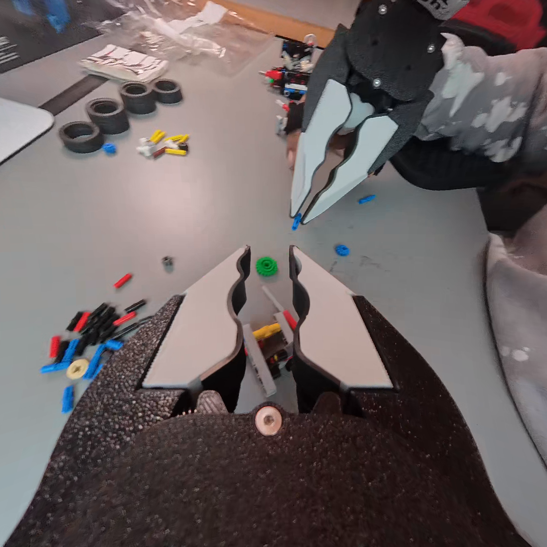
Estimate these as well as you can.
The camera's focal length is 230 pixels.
**Judge whether the spot at <62, 117> lies more than 6.6 in away from the camera. Answer yes or no.**
Yes.

**Out of the spot at <156, 79> and the spot at <102, 344>, which is closer in?**
The spot at <102, 344>.

**Note to self: check how much farther the spot at <537, 204> is from the camera than the spot at <437, 316>.**
6.6 in.

**distance from the spot at <62, 117> to the spot at <437, 316>?**
19.9 in.

